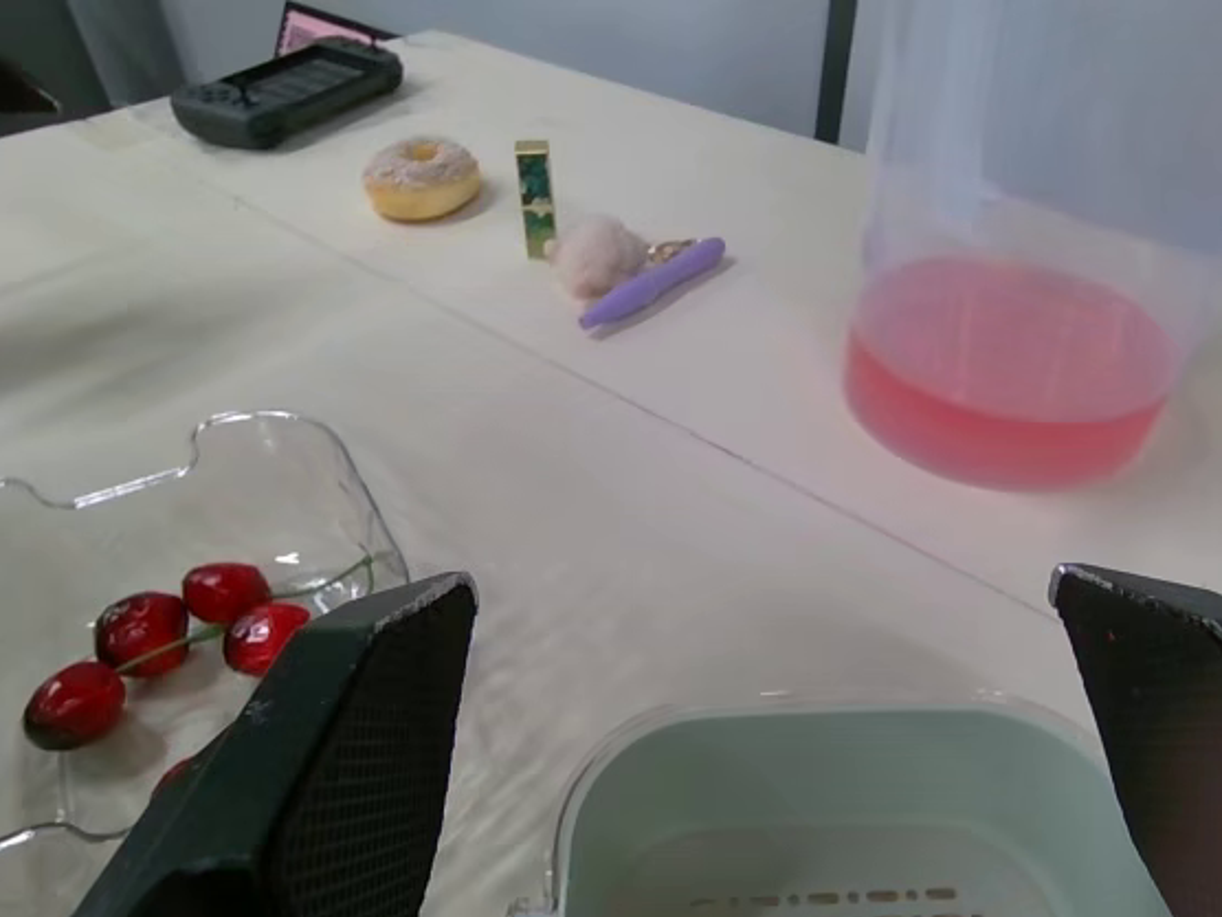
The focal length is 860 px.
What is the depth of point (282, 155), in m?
0.696
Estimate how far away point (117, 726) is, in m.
0.313
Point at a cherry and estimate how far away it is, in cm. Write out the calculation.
Location: (78, 704)
Endpoints: (57, 674), (89, 739)
Span in pixels = sqrt((89 - 57)^2 + (739 - 674)^2) = 72 px
Actual span ≈ 2.5 cm
Distance = focal length * actual span / span in pixels = 860 * 2.5 / 72 = 29.9 cm
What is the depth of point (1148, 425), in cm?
40.3
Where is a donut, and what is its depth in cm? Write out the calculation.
Location: (423, 177)
Endpoints: (370, 196), (476, 160)
Span in pixels = sqrt((476 - 370)^2 + (196 - 160)^2) = 112 px
Actual span ≈ 8.0 cm
Distance = focal length * actual span / span in pixels = 860 * 8.0 / 112 = 61.4 cm
